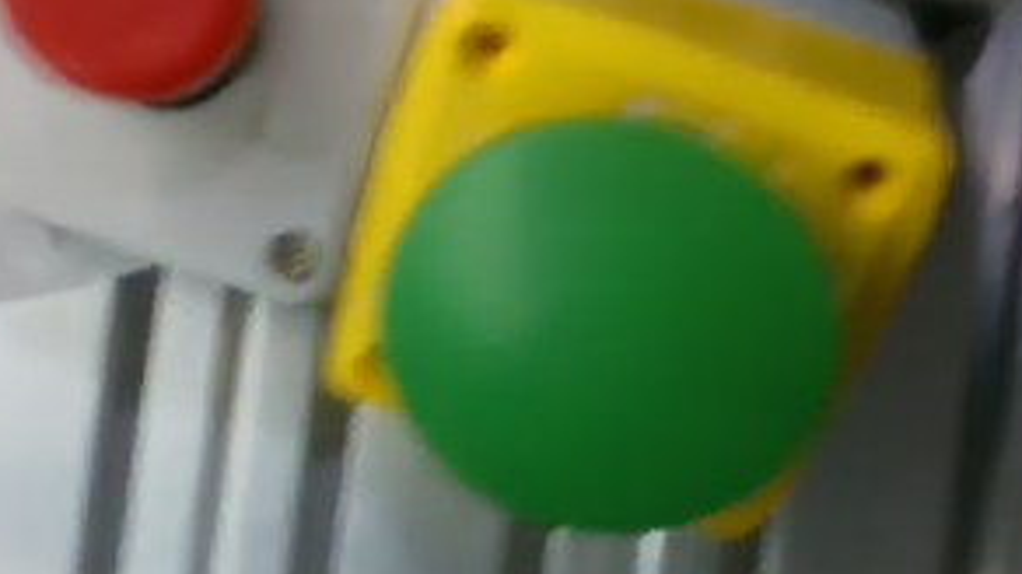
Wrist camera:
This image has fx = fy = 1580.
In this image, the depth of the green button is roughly 19.9 cm.
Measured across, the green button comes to 5.7 cm.
